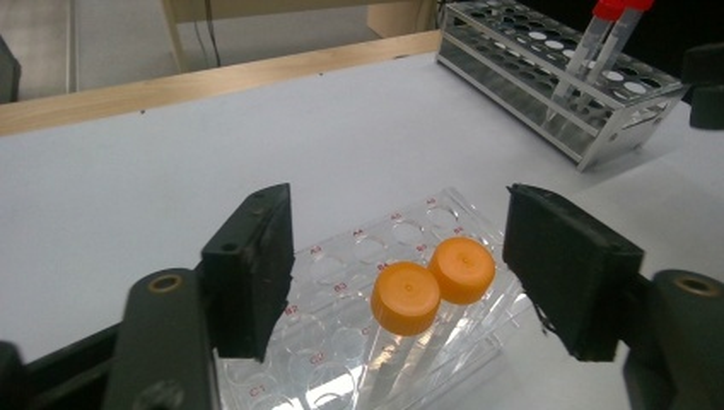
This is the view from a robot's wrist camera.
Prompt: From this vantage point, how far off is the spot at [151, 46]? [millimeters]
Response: Somewhere near 1934 millimeters.

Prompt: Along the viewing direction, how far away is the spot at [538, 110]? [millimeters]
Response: I'd say 389 millimeters.

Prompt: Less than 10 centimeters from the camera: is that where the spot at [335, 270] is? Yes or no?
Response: No.

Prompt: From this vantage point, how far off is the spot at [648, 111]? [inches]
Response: That's 13.2 inches.

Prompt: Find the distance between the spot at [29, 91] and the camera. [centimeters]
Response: Somewhere near 156.6 centimeters.

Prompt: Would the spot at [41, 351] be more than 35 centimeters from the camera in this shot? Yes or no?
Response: No.

